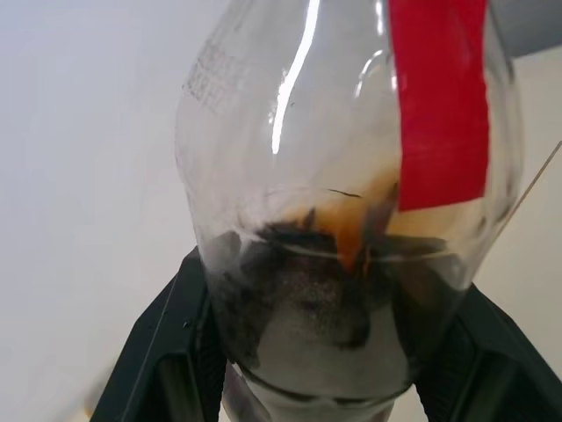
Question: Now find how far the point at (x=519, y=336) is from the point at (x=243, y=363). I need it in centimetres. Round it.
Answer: 6 cm

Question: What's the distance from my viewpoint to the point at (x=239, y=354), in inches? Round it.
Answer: 3 in

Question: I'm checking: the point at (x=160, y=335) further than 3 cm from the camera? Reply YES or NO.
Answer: YES

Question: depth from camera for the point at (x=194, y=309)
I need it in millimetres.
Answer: 66 mm

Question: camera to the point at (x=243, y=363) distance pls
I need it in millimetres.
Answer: 70 mm

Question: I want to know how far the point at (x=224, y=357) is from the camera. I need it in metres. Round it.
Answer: 0.07 m

